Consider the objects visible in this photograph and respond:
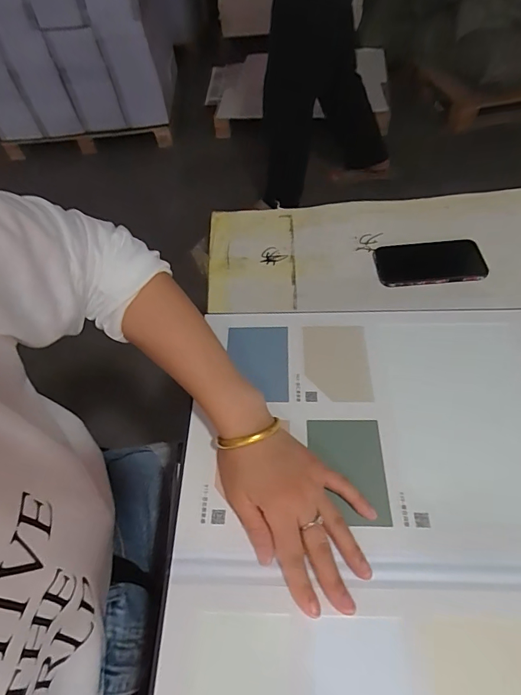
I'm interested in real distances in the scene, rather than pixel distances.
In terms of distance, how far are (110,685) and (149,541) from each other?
150 mm

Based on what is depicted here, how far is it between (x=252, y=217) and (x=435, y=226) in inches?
11.32

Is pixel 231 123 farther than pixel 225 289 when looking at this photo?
Yes

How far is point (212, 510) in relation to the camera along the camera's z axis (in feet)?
1.227

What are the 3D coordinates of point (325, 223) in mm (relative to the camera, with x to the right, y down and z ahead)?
(105, -200, 673)

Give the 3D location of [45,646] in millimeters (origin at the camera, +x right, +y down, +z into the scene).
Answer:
(-127, 177, 247)

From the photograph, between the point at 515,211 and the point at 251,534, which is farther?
the point at 515,211

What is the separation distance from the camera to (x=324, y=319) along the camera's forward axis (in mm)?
495

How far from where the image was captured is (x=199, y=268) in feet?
2.061

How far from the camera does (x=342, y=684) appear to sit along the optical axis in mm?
300

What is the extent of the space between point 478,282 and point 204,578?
1.671ft

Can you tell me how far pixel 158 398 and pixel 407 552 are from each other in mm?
1140

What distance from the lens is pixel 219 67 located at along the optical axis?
2311mm

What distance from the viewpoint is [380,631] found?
31.6 centimetres

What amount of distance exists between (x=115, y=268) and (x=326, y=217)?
1.355ft

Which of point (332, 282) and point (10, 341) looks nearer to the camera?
point (10, 341)

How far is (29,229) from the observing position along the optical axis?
0.291 metres

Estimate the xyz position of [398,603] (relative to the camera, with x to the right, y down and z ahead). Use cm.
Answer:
(10.7, 19.9, 32.5)

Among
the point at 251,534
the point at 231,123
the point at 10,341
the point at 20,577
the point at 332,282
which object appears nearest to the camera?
the point at 20,577

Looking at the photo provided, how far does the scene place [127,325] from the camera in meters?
0.380

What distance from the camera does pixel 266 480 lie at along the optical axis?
0.344 m

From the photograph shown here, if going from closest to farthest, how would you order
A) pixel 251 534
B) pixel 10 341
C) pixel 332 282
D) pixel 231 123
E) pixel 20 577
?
pixel 20 577 < pixel 10 341 < pixel 251 534 < pixel 332 282 < pixel 231 123

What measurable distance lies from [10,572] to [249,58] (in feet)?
8.300
